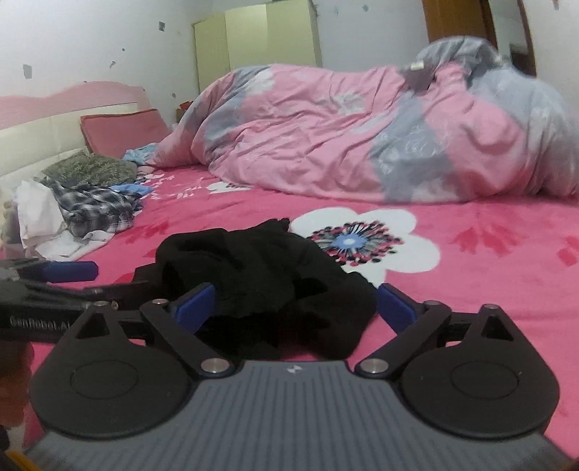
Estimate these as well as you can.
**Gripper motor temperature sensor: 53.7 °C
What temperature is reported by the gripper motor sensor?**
53.7 °C

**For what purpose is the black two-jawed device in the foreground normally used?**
Gripping and picking up objects

**From the camera, how far is the plaid shirt seen at (98, 207)? Use centimeters. Reply in plain English.**
Judging by eye, the plaid shirt seen at (98, 207) is 47.1 centimeters from the camera.

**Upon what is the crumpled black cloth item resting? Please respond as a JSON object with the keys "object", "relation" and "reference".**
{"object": "crumpled black cloth item", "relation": "on", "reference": "pink floral sheet"}

**i need the depth for the red pillow seen at (123, 130)
Use centimeters. Reply in plain English.**
Relative to the camera, the red pillow seen at (123, 130) sits at a depth of 117.2 centimeters.

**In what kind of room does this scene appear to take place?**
The scene appears to take place in a bedroom.

